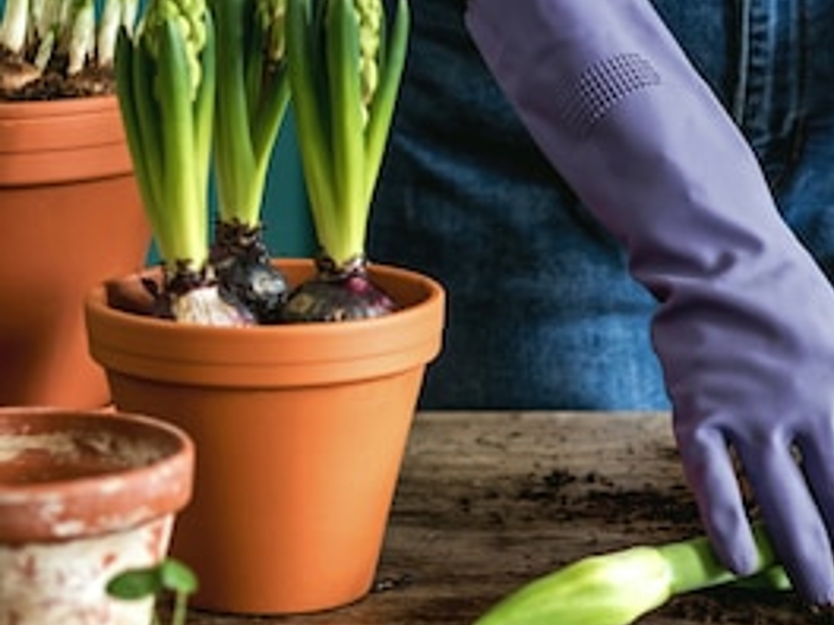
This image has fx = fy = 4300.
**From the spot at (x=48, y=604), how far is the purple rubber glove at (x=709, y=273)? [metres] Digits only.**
0.38

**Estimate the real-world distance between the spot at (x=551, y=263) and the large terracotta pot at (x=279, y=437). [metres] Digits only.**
0.47

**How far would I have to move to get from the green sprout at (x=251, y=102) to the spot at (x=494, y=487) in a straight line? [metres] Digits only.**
0.22

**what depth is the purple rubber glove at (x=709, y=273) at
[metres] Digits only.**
1.85

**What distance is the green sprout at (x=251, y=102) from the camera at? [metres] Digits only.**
1.81

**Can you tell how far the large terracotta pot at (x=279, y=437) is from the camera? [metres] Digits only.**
1.73

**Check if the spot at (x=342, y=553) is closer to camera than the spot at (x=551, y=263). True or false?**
True.

